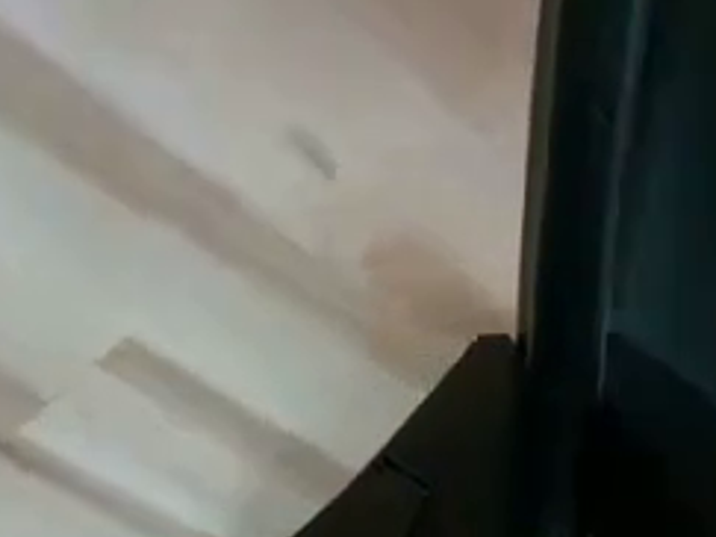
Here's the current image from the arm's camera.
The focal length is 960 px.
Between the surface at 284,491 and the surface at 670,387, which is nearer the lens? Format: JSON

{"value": "surface at 670,387"}

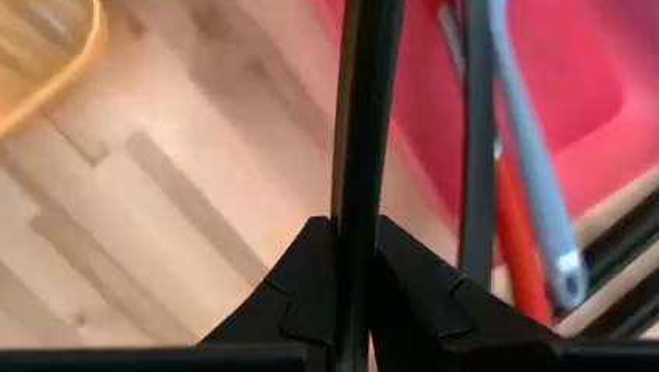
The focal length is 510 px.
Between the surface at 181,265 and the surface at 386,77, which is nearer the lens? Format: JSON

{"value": "surface at 386,77"}

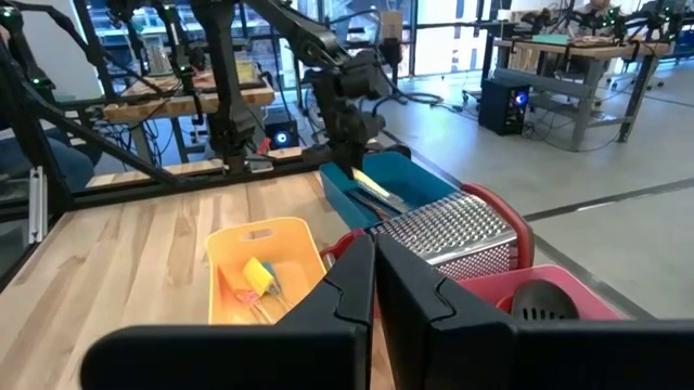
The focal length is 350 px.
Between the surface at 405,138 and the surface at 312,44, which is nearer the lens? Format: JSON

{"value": "surface at 312,44"}

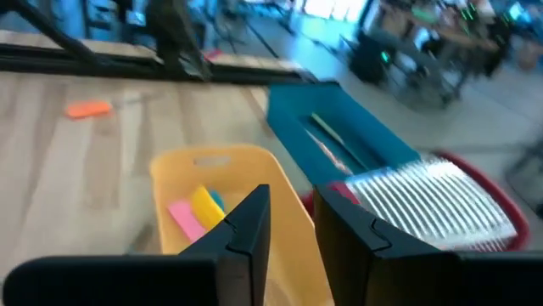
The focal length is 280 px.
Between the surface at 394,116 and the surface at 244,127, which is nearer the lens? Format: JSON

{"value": "surface at 244,127"}

